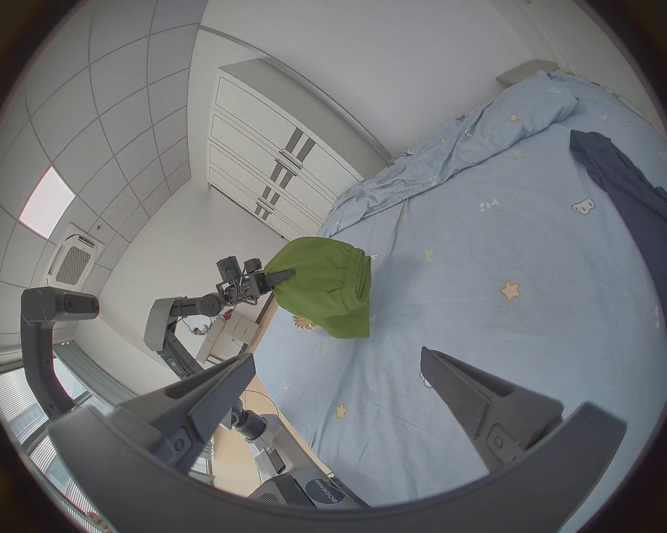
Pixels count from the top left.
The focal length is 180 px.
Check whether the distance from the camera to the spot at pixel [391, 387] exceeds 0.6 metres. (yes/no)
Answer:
no
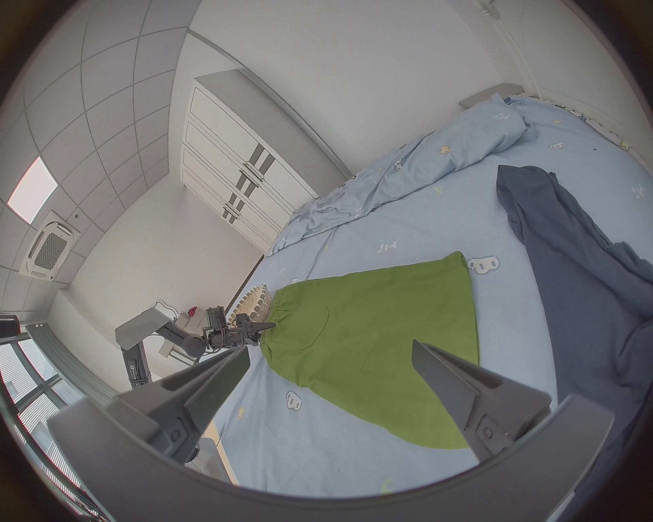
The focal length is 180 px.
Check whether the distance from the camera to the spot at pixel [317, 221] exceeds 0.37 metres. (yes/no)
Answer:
yes
